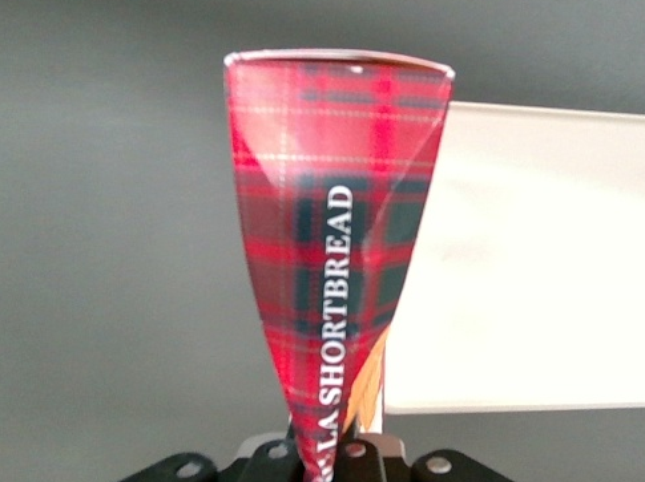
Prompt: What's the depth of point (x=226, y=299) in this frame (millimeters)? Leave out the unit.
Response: 418

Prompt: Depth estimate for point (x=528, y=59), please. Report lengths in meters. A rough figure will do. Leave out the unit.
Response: 0.41

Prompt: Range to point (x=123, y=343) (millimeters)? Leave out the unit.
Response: 418

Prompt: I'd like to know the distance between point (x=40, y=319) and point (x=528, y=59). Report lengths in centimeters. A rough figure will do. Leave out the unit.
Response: 44

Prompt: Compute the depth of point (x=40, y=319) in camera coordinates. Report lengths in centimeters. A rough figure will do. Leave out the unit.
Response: 41

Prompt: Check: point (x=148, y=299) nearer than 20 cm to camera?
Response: Nope.

